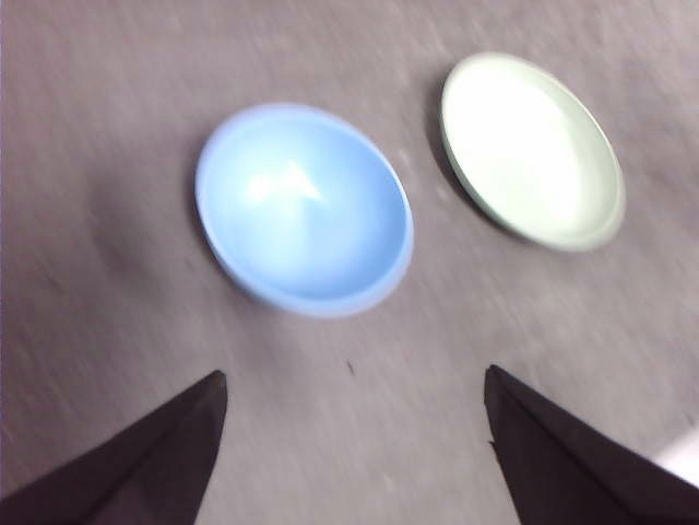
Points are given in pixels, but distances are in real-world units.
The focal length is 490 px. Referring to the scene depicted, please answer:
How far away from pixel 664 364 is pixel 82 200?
0.496 m

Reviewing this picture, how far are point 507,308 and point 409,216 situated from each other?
12.8 cm

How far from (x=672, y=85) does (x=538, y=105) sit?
0.289 m

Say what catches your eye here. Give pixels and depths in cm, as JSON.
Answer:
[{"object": "blue bowl", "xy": [304, 209], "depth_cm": 36.4}, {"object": "green plate", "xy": [532, 149], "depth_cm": 49.9}]

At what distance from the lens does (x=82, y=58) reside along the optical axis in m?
0.351

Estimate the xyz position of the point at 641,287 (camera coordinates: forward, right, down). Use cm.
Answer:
(48.9, 27.8, 2.3)

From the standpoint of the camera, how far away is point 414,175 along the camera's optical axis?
1.407 feet

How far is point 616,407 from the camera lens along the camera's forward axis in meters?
0.417

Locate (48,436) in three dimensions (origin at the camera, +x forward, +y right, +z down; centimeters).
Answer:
(26.0, -16.1, 9.1)

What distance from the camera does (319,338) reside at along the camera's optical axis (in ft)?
1.114

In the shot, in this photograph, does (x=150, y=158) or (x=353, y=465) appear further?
(x=150, y=158)

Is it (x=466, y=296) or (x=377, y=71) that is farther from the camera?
(x=377, y=71)

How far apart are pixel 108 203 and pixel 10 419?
136 mm

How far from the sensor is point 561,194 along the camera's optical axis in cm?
48.8

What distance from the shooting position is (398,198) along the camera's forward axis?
355mm

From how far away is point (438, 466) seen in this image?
0.336m

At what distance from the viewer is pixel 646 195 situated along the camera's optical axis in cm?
55.2
